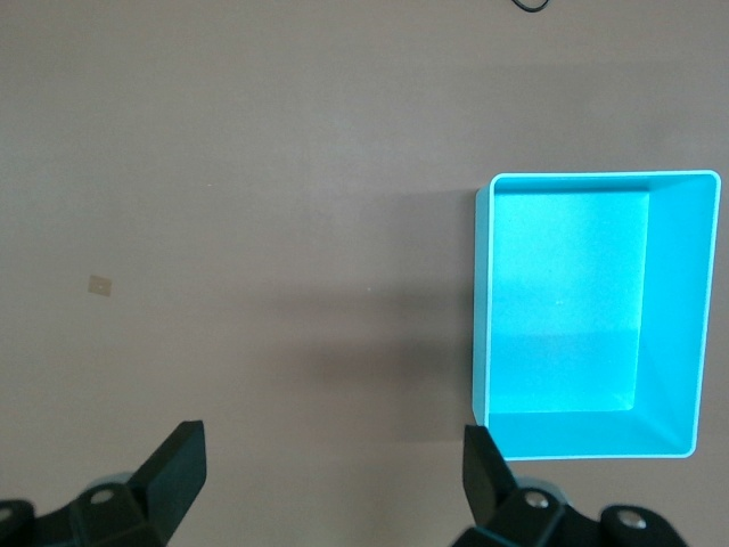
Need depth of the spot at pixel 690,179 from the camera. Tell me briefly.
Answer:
Estimated at 475 millimeters.
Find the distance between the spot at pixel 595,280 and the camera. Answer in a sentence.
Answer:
Its depth is about 568 millimeters.
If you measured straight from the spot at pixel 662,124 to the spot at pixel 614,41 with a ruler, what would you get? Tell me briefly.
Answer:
approx 119 millimeters
